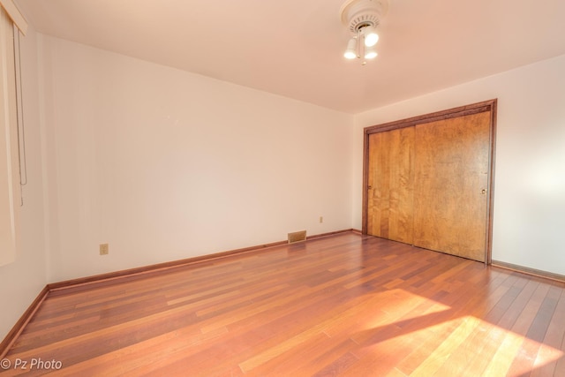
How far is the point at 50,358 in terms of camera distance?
133 centimetres

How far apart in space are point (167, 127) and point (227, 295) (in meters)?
2.02

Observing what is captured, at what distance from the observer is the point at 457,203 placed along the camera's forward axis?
3.20m

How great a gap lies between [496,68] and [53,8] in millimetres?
4456

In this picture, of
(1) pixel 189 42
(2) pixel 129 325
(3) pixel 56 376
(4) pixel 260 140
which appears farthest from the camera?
(4) pixel 260 140

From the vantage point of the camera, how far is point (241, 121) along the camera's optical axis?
3.21 metres

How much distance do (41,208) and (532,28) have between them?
467 cm

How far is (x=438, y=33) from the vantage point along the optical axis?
2010mm

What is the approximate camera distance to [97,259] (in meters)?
2.33

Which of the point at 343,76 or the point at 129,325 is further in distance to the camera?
the point at 343,76

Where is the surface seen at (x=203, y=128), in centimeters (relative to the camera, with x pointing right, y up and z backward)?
(-103, 78, -291)

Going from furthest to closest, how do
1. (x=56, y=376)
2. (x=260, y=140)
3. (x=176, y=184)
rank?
(x=260, y=140), (x=176, y=184), (x=56, y=376)

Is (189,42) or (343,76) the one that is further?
(343,76)

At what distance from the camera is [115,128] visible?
7.85 feet

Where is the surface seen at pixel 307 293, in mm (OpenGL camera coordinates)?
(238, -995, -2113)

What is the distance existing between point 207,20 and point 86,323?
8.42ft

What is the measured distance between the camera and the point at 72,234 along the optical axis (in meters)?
2.21

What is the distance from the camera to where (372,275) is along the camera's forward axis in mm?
2504

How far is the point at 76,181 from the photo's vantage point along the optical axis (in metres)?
2.22

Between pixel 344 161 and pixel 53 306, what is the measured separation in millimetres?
4422

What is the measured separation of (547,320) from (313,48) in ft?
9.97

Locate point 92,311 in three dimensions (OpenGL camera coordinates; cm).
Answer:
(-155, -100, -182)

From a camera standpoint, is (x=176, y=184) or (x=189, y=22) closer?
(x=189, y=22)
